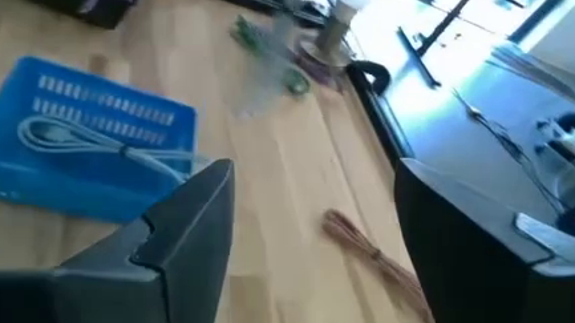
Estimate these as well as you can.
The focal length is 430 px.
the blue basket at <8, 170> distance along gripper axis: 0.161 m
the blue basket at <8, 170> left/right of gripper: left
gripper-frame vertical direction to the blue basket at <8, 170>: down
